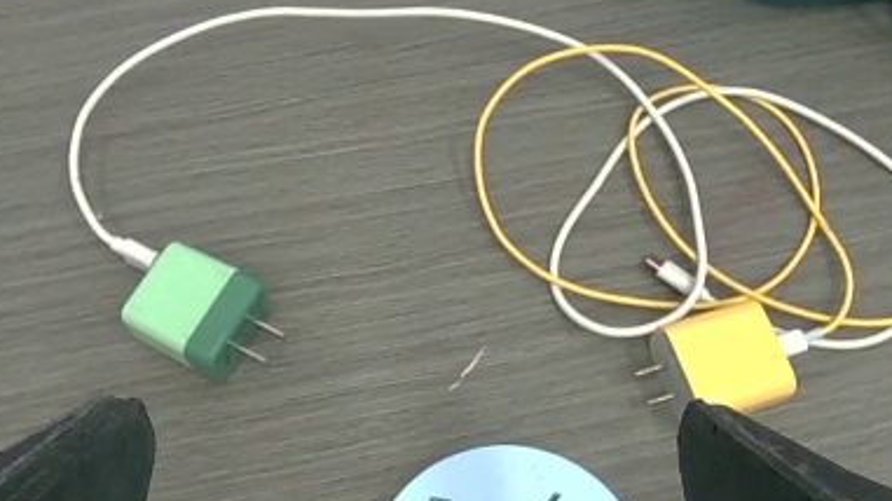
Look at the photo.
[request] Because of the yellow plug @ [722, 357], which side of the frame is the safe lane, right or left?
[reply] Left
[request] If someone behind the camera can't find the green plug @ [195, 310], should I say check to the right or left of the yellow plug @ [722, 357]?
[reply] Left
[request] With pixel x increasing to the right, is the image centre's x minus the green plug @ [195, 310]'s x-coordinate positive or negative?
[reply] Positive
